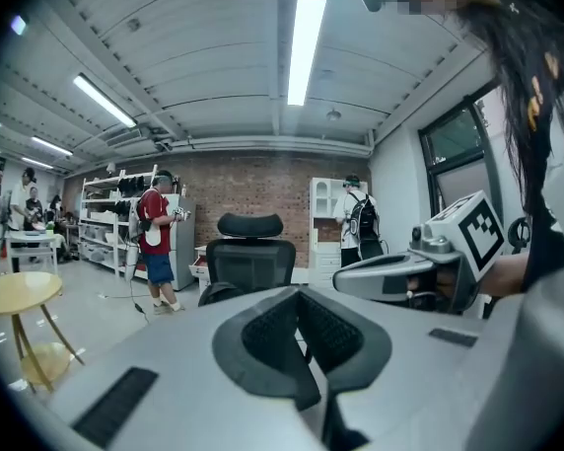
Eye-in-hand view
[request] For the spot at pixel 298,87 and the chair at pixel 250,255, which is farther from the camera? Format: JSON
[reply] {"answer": "spot at pixel 298,87"}
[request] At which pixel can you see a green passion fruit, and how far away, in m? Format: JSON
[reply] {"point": null, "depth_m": null}
